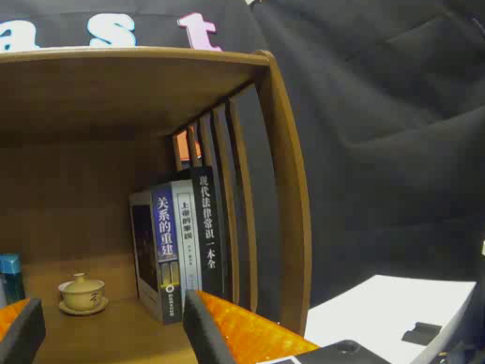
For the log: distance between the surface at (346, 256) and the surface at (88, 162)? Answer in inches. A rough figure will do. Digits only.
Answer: 44
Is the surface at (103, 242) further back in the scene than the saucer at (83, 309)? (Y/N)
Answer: Y.
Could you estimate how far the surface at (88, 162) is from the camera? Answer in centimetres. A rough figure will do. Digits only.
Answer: 51
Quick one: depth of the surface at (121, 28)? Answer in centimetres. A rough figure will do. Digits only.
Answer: 95
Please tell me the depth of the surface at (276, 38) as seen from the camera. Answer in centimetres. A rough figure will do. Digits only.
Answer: 134
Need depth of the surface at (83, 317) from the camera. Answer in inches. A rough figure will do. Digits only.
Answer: 17
